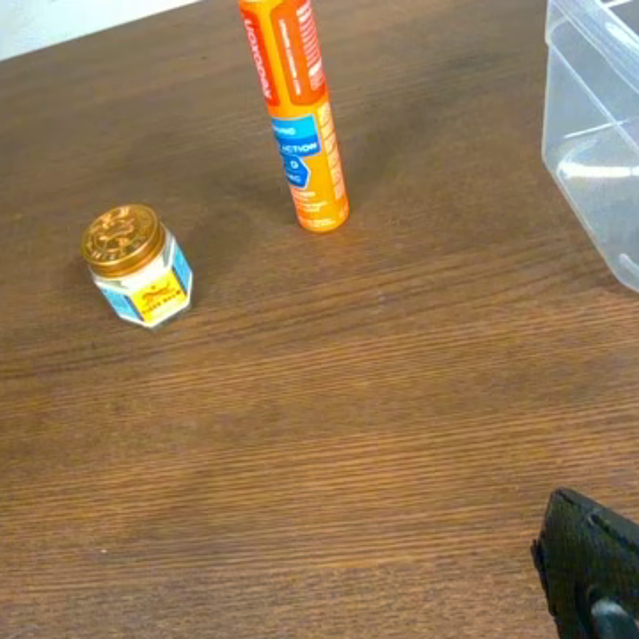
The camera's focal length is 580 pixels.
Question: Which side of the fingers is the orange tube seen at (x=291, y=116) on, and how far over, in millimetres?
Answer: 11 millimetres right

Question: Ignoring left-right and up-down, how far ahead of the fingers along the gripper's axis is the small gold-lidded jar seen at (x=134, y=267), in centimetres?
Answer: 17.6 centimetres

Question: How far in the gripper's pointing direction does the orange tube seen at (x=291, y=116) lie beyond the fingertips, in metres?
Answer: 0.197 metres

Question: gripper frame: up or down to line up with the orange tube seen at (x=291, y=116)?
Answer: up

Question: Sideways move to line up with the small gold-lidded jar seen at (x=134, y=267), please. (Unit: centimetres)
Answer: 6.0 centimetres left

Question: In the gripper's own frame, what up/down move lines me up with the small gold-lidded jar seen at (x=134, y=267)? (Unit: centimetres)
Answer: 2.1 centimetres down

